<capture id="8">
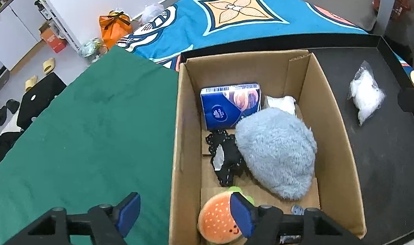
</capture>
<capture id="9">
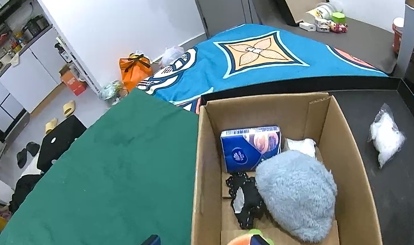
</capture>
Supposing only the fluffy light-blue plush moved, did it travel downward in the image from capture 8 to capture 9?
yes
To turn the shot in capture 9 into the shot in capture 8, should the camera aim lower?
yes
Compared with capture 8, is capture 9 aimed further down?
no
